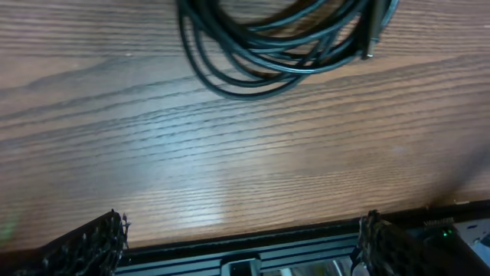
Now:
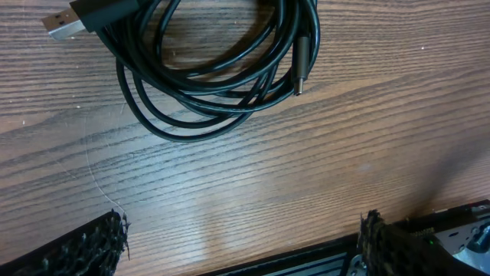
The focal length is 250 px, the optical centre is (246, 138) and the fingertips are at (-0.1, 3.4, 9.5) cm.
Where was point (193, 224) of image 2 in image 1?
[221, 187]
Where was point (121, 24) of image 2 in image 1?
out of view
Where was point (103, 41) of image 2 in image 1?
out of view
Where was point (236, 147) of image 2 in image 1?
[275, 114]
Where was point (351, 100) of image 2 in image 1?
[400, 77]
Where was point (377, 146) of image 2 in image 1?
[413, 129]
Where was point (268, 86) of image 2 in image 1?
[328, 49]
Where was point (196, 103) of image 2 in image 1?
[256, 59]
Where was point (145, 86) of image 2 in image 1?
[204, 39]
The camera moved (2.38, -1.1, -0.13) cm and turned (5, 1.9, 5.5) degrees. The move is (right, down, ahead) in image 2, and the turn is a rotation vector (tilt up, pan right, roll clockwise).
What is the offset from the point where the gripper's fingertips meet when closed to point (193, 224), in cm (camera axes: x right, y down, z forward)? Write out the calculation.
In image 1: (221, 187)
Lens distortion: small
Corrected for the turn = (221, 187) rotated by (-5, -1.9, -5.5) degrees = (218, 213)
Disparity in x = 218 − 193 = 25 px
Pixels from centre = 218 − 246 = -28 px
Depth = (focal length × move right − pixels from centre × move ahead) ÷ disparity = (250 × 2.38 − (-28) × (-0.13)) ÷ 25 = (595 − 3.64) ÷ 25 = 591.36 ÷ 25 = 23.7 cm
Right of the camera = (x − centre x) × depth ÷ focal length = (193 − 246) × 23.7 ÷ 250 = -5.0 cm
Down from the camera = (y − centre y) × depth ÷ focal length = (224 − 138) × 23.7 ÷ 250 = 8.2 cm
Offset = (right, down, depth) − fingertips = (-5.0, 8.2, 23.7) − (-0.1, 3.4, 9.5) = (-4.9, 4.8, 14.2) cm
Is that point where the fingertips would close? no
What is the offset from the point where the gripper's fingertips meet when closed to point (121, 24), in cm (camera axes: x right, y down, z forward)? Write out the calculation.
In image 1: out of view, so can't triangulate
Estimated depth ≈ 12.4 cm
Right of the camera = (x − centre x) × depth ÷ focal length = (121 − 246) × 12.4 ÷ 250 = -6.2 cm
Down from the camera = (y − centre y) × depth ÷ focal length = (24 − 138) × 12.4 ÷ 250 = -5.7 cm
Offset = (right, down, depth) − fingertips = (-6.2, -5.7, 12.4) − (-0.1, 3.4, 9.5) = (-6.1, -9.1, 2.9) cm
Is that point where the fingertips would close? no
